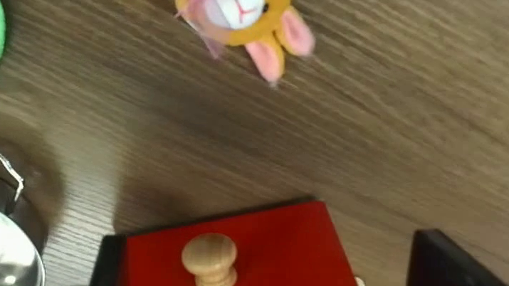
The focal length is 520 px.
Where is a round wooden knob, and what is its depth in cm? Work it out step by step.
Position in the image: (210, 251)
Opposite edges: (183, 263), (233, 263)
Span in pixels = 233 − 183 = 50 px
Real span ≈ 2.1 cm
Distance from the camera = focal length × real span ÷ span in pixels = 520 × 2.1 ÷ 50 = 21.8 cm
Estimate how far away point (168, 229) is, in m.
0.279
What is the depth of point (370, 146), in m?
0.254
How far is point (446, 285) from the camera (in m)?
0.137
